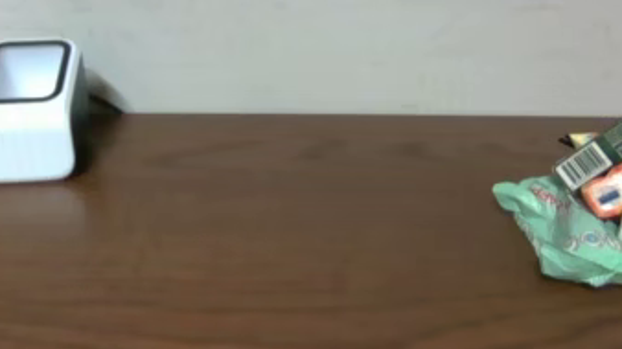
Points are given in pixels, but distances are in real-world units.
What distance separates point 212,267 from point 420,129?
28.4 centimetres

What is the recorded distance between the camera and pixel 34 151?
1.533ft

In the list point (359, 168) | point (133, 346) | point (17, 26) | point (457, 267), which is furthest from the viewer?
point (17, 26)

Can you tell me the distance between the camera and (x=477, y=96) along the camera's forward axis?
0.611m

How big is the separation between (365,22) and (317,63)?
5.9 cm

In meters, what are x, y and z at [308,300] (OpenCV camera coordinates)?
(-0.002, 0.078, 0.366)

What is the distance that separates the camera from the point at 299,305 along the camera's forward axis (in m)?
0.360

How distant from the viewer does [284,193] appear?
479 millimetres

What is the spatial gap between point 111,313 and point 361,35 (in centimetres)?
35.6

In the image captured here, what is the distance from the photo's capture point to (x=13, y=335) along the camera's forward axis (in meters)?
0.333

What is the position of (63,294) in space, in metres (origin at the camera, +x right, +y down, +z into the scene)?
(-0.155, 0.075, 0.364)

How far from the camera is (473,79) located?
1.977 feet

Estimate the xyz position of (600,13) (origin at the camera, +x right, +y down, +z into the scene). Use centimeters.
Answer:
(27.1, -15.0, 57.3)

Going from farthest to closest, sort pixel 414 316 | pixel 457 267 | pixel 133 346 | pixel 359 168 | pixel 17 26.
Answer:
pixel 17 26 → pixel 359 168 → pixel 457 267 → pixel 414 316 → pixel 133 346

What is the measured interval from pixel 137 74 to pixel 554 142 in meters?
0.409

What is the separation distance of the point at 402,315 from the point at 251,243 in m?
0.120

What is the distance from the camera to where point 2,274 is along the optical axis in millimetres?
382

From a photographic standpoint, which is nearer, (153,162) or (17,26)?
(153,162)

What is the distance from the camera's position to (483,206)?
0.467 meters

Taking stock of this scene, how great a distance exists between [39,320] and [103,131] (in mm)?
269

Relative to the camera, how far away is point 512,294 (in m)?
0.373

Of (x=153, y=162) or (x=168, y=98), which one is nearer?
(x=153, y=162)

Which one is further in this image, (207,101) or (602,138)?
(207,101)
